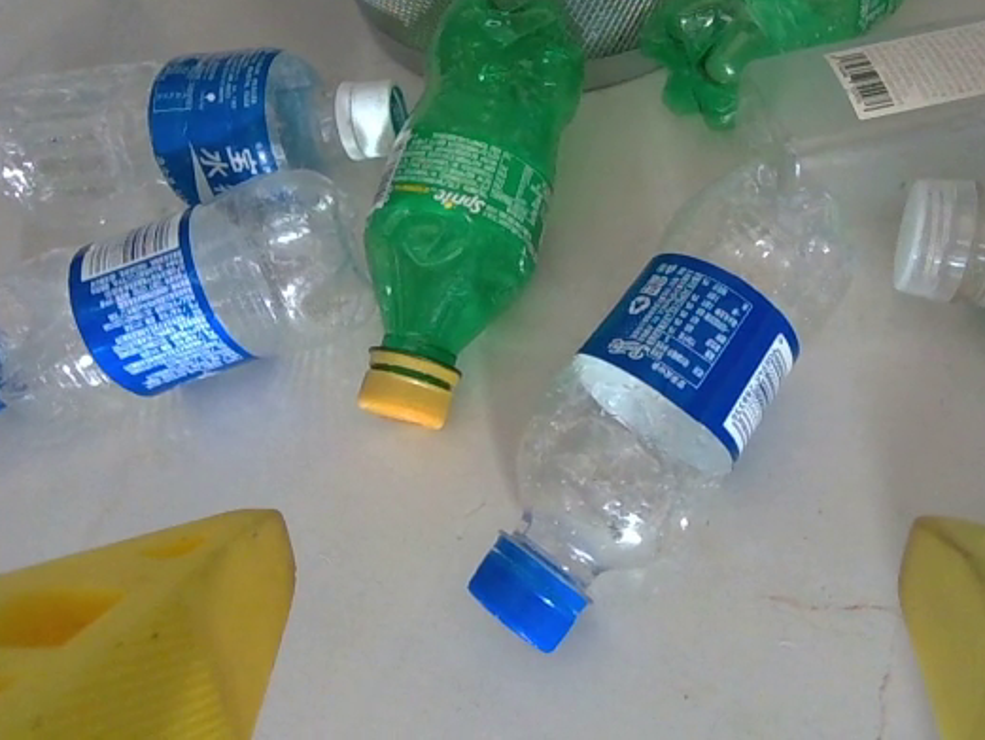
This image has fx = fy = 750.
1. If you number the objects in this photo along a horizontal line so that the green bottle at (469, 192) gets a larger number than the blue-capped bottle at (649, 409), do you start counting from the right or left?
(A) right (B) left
A
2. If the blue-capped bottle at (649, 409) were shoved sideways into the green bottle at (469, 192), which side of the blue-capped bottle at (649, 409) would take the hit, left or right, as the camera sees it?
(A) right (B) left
B
